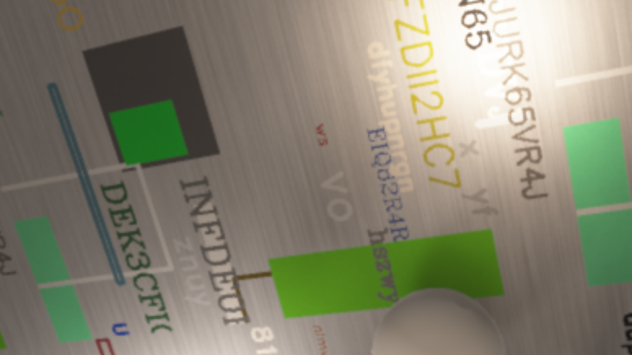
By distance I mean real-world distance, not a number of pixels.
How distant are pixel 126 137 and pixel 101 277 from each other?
0.142 feet

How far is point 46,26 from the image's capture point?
16.3cm

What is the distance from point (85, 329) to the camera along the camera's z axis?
0.191 m

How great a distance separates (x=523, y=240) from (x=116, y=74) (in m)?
0.108

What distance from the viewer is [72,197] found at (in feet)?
0.583

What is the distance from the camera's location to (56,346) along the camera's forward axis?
196 millimetres

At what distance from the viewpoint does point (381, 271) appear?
0.521 ft

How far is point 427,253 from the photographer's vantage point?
15.4 centimetres

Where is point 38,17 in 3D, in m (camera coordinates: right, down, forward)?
(-0.070, -0.041, 0.163)

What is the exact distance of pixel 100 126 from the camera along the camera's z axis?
0.168m

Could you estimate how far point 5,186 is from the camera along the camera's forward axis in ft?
0.599

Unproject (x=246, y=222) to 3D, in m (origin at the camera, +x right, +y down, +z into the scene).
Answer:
(-0.018, 0.011, 0.165)

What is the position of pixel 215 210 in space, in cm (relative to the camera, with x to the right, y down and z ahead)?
(-2.6, 0.9, 16.7)

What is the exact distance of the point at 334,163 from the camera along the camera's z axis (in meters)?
0.153

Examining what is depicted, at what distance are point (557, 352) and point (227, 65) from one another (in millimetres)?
107
